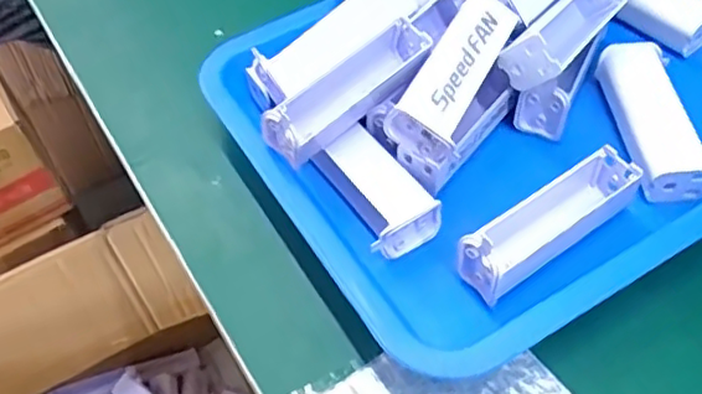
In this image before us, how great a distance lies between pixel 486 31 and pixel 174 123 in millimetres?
207

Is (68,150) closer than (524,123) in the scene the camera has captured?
No

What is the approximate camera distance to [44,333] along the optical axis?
81.7cm

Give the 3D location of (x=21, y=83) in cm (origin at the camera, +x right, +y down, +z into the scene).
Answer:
(-55.5, -19.1, 117.4)

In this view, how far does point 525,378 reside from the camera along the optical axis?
32.4 cm

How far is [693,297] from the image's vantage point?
405mm

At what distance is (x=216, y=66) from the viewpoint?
1.406 feet

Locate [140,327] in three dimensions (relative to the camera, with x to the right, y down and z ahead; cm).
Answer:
(-26.4, 16.5, 87.6)

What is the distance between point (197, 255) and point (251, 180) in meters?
0.062

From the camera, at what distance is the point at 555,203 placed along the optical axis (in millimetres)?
375

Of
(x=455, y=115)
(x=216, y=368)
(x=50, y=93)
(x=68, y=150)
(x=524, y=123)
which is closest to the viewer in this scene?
(x=455, y=115)

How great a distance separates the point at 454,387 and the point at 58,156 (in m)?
1.211

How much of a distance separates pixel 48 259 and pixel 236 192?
45.5cm

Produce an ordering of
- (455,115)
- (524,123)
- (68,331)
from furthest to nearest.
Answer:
(68,331) > (524,123) > (455,115)

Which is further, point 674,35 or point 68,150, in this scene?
point 68,150

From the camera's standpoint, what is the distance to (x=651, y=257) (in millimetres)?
323

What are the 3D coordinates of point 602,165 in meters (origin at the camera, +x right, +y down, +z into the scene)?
(0.134, -0.017, 0.371)

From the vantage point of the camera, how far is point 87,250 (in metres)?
0.785

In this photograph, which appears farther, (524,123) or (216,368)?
(216,368)

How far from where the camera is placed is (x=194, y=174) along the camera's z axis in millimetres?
416

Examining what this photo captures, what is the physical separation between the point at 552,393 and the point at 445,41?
191 mm

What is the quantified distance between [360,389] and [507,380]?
0.225ft

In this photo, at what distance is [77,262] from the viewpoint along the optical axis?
2.578ft
